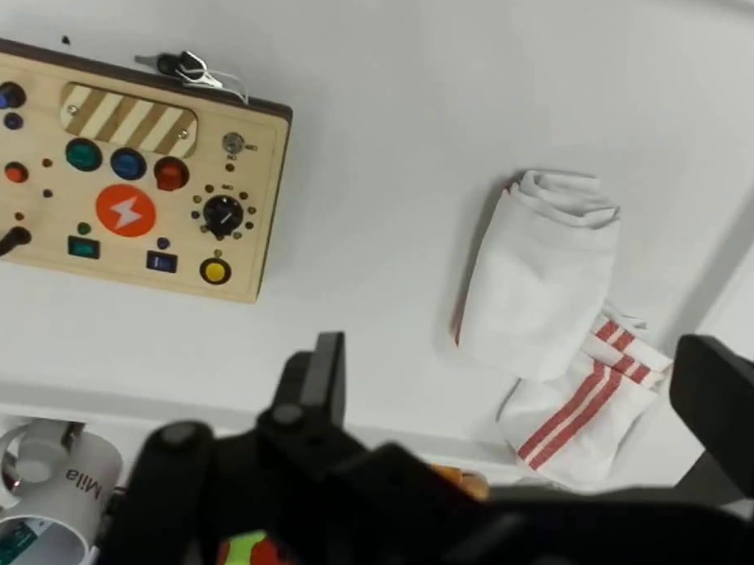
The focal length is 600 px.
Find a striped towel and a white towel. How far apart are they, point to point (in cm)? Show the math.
Striped towel: at (569, 415), depth ~ 56.6 cm
White towel: at (540, 280), depth ~ 46.1 cm
Gap across the image ~ 13.7 cm
Depth gap = 56.6 - 46.1 = 10.5 cm
Straight-line distance = sqrt(gap across the image**2 + depth gap**2) = sqrt(13.7**2 + 10.5**2) = 17.3 cm
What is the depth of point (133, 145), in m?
0.393
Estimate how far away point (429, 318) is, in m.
0.520
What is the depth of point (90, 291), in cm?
48.8
